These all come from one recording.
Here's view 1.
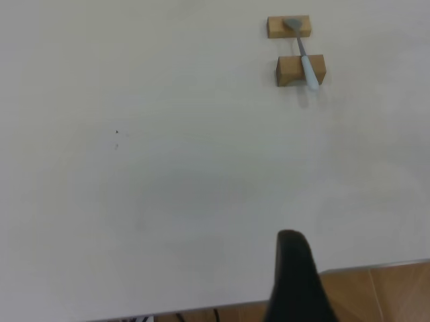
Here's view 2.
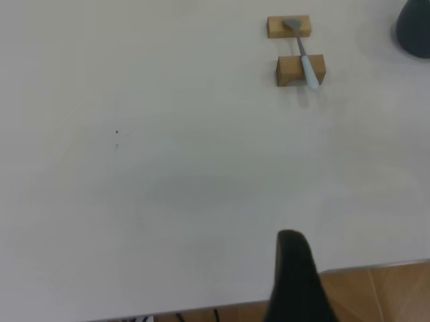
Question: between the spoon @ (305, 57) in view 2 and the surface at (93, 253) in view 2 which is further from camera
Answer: the spoon @ (305, 57) in view 2

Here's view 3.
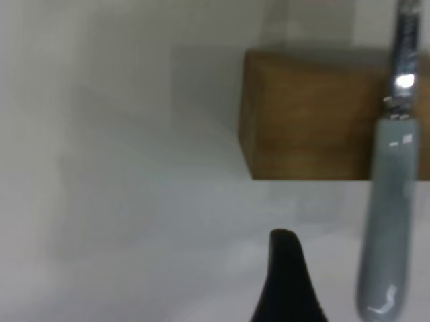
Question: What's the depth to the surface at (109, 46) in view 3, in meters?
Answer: 0.130 metres

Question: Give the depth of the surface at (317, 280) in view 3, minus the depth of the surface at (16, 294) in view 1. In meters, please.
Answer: -0.278 metres

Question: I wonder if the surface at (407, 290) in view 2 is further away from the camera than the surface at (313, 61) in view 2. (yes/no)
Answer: yes

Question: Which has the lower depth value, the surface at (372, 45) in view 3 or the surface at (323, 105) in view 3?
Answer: the surface at (323, 105) in view 3

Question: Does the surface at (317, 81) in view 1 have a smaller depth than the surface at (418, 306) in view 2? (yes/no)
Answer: yes

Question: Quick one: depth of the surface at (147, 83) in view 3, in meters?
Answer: 0.136 metres

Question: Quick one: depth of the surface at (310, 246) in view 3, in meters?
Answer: 0.170 metres

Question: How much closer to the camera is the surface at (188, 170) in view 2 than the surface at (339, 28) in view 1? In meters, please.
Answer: 0.103 metres

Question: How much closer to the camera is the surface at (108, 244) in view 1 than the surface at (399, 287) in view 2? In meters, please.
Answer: 0.798 metres

